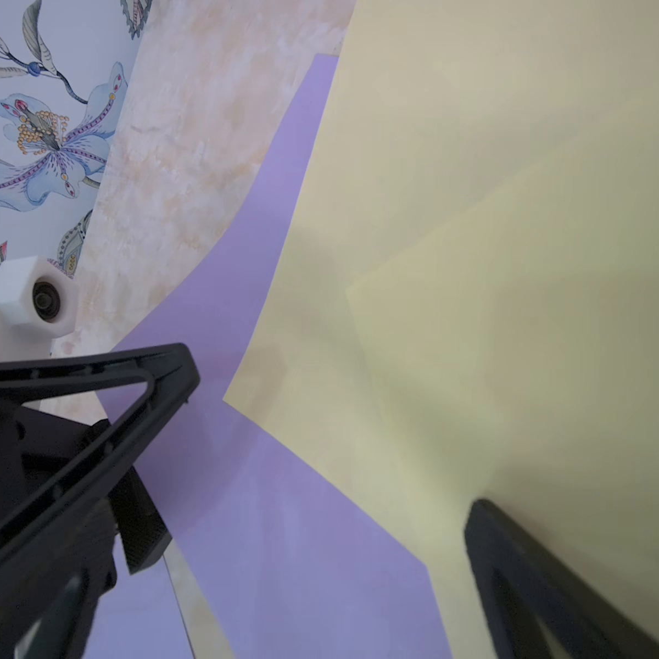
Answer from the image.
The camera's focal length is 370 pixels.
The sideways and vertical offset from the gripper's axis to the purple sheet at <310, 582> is 0.6cm right and 4.8cm down.
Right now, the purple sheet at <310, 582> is 5.1cm from the gripper tips.
